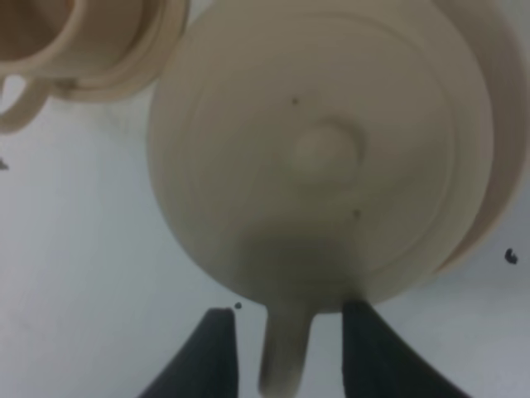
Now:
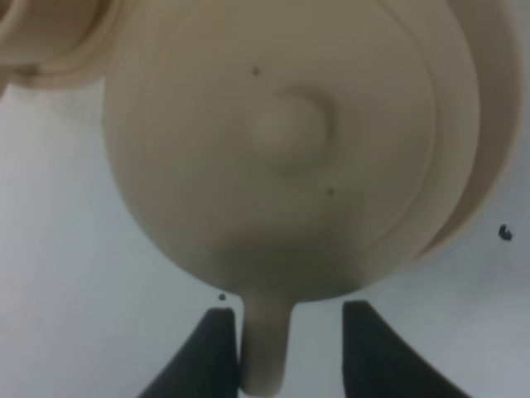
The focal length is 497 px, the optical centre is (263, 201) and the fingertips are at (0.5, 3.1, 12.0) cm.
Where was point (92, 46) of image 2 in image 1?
[130, 64]
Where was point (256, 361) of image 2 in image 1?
[276, 367]
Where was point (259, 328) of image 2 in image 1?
[281, 337]
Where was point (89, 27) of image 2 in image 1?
[128, 47]
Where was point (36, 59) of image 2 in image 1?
[79, 73]
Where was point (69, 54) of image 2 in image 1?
[108, 70]
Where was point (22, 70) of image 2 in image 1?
[63, 83]
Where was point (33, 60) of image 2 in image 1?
[76, 74]
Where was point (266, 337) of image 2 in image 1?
[285, 345]
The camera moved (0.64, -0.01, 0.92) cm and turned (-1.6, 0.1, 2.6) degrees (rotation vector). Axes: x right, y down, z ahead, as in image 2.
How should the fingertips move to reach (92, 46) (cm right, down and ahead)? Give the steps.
Same point in image 1: (130, 64)
Lens distortion: small
Corrected for the turn = (130, 64) rotated by (1.6, -0.1, -2.6) degrees = (122, 55)
Parallax in x = 122 - 92 = 30 px
Pixels from centre = 122 - 263 = -141 px
Depth = (focal length * move right - pixels from centre * move ahead) / parallax = (497 * 0.64 - (-141) * 0.92) / 30 = (318.08 - (-129.72)) / 30 = 447.8 / 30 = 14.9 cm
Right of the camera = (x - centre x) * depth / focal length = (92 - 263) * 14.9 / 497 = -5.1 cm
Down from the camera = (y - centre y) * depth / focal length = (46 - 201) * 14.9 / 497 = -4.6 cm
Offset = (right, down, depth) - fingertips = (-5.1, -4.6, 14.9) - (0.5, 3.1, 12.0) = (-5.6, -7.7, 2.9) cm
Between the fingers? no
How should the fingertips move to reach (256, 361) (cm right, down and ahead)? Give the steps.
Same point in image 1: (276, 367)
Lens distortion: small
Corrected for the turn = (276, 367) rotated by (1.6, -0.1, -2.6) degrees = (282, 351)
Parallax in x = 282 - 256 = 26 px
Pixels from centre = 282 - 263 = 19 px
Depth = (focal length * move right - pixels from centre * move ahead) / parallax = (497 * 0.64 - 19 * 0.92) / 26 = (318.08 - 17.48) / 26 = 300.6 / 26 = 11.6 cm
Right of the camera = (x - centre x) * depth / focal length = (256 - 263) * 11.6 / 497 = -0.2 cm
Down from the camera = (y - centre y) * depth / focal length = (361 - 201) * 11.6 / 497 = 3.7 cm
Offset = (right, down, depth) - fingertips = (-0.2, 3.7, 11.6) - (0.5, 3.1, 12.0) = (-0.7, 0.6, -0.4) cm
Between the fingers? yes
